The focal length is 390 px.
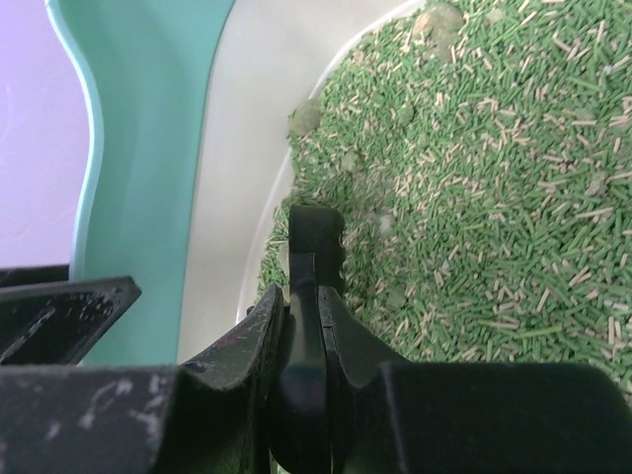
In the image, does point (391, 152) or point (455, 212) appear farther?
point (391, 152)

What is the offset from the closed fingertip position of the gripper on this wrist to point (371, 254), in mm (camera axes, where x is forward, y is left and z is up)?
(85, -38, 12)

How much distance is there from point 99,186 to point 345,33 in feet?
0.563

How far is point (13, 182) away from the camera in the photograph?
436 millimetres

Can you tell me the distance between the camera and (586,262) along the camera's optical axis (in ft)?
0.463

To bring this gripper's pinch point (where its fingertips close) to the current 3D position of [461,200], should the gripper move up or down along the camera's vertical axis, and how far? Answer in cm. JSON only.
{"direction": "up", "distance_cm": 3.9}

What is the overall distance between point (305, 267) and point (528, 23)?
141 mm

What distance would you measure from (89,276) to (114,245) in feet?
0.067

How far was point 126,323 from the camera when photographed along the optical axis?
22.3 cm

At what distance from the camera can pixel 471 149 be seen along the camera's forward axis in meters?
0.188

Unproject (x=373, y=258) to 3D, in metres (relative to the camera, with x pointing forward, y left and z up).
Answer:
(0.232, -0.035, -0.011)

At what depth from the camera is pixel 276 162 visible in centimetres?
28.0

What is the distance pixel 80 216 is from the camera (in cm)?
19.2

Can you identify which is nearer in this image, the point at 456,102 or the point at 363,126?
the point at 456,102

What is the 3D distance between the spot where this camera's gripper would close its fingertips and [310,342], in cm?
5.1

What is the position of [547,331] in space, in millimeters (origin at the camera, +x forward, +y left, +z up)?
(141, -85, -33)

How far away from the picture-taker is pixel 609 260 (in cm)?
13.6

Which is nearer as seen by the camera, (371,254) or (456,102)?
(456,102)

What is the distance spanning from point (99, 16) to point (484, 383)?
22.2cm

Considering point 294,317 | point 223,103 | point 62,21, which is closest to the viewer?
point 294,317

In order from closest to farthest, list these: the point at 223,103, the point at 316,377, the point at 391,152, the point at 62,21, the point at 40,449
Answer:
the point at 40,449, the point at 316,377, the point at 62,21, the point at 391,152, the point at 223,103

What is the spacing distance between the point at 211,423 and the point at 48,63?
1.737ft

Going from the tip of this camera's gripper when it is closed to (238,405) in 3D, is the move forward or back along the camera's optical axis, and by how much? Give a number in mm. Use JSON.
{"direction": "back", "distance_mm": 103}

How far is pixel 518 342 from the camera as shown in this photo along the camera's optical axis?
0.149 metres

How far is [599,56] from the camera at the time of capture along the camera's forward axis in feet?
0.472

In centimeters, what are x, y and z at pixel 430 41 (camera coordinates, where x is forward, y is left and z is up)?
(19.6, -5.8, 10.1)

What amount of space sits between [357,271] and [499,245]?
0.093 meters
